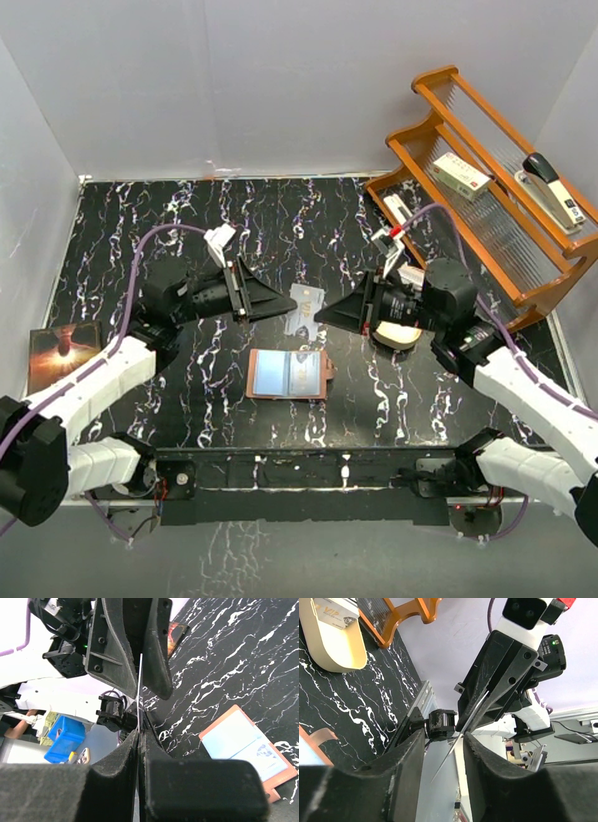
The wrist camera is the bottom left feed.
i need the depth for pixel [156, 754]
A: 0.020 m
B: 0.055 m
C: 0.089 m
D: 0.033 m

C

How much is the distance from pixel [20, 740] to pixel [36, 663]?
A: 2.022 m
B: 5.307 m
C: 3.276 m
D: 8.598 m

A

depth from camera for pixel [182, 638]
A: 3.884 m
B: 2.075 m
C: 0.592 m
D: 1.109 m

C

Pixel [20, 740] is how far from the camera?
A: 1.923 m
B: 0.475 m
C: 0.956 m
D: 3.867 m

A

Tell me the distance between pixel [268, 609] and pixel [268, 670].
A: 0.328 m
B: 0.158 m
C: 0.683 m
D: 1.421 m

B

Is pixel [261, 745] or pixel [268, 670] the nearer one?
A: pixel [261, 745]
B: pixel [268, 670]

A

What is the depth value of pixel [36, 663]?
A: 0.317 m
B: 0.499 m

A

